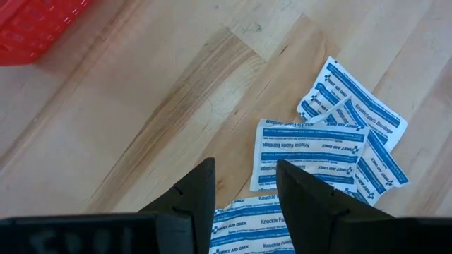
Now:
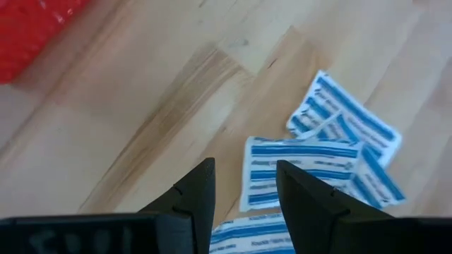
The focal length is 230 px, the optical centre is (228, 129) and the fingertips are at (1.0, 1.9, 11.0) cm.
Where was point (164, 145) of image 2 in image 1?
[179, 126]
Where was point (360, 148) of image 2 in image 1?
[367, 133]
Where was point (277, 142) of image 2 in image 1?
[288, 126]
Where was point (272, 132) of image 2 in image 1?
[282, 116]
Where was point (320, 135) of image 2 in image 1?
[329, 119]
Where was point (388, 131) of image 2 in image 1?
[395, 117]
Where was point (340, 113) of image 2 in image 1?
[348, 99]
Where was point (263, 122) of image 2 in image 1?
[274, 106]
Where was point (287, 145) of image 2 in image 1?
[297, 129]
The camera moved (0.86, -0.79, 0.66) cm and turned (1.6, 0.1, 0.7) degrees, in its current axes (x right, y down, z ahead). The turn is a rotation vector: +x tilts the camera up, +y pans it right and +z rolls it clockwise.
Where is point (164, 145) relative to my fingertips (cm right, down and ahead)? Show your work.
Same point in image 1: (179, 126)
Lens distortion: small
Without the rotation = (179, 126) rotated by (-1.6, -0.1, -0.7) degrees = (179, 133)
Disparity in x = 179 − 164 = 15 px
Pixels from centre = 179 − 228 = -49 px
Depth = (focal length × move right − pixels from centre × move ahead) ÷ disparity = (230 × 0.86 − (-49) × 0.66) ÷ 15 = (197.8 − (-32.34)) ÷ 15 = 230.14 ÷ 15 = 15.3 cm
Right of the camera = (x − centre x) × depth ÷ focal length = (164 − 228) × 15.3 ÷ 230 = -4.3 cm
Down from the camera = (y − centre y) × depth ÷ focal length = (145 − 129) × 15.3 ÷ 230 = 1.1 cm
Offset = (right, down, depth) − fingertips = (-4.3, 1.1, 15.3) − (1.0, 1.9, 11.0) = (-5.3, -0.8, 4.3) cm
Would closing now pinch that exact spot? no
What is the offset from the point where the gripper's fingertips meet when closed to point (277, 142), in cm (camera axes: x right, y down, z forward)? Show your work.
Same point in image 1: (288, 126)
Lens distortion: small, but the shift is too small to rely on once the turn is undone
Estimated depth ≈ 16.2 cm
Right of the camera = (x − centre x) × depth ÷ focal length = (277 − 228) × 16.2 ÷ 230 = 3.5 cm
Down from the camera = (y − centre y) × depth ÷ focal length = (142 − 129) × 16.2 ÷ 230 = 0.9 cm
Offset = (right, down, depth) − fingertips = (3.5, 0.9, 16.2) − (1.0, 1.9, 11.0) = (2.5, -1.0, 5.2) cm
Would closing now pinch that exact spot? no
